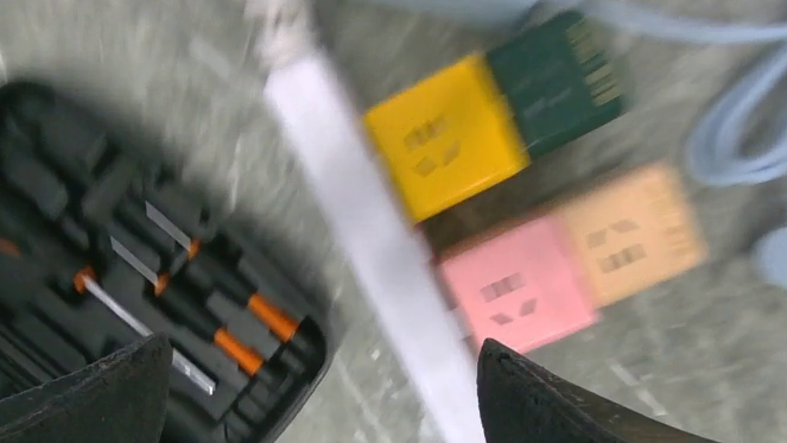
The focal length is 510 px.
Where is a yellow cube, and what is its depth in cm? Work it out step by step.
Position in the image: (442, 130)
Opposite edges: (421, 82), (475, 193)
Size in pixels = √((475 − 421)² + (193 − 82)²) = 123 px
Real size ≈ 5.8 cm
Distance = focal length × real size ÷ size in pixels = 510 × 5.8 ÷ 123 = 24.0 cm
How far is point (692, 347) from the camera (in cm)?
31.1
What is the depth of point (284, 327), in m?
0.30
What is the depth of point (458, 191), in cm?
24.5
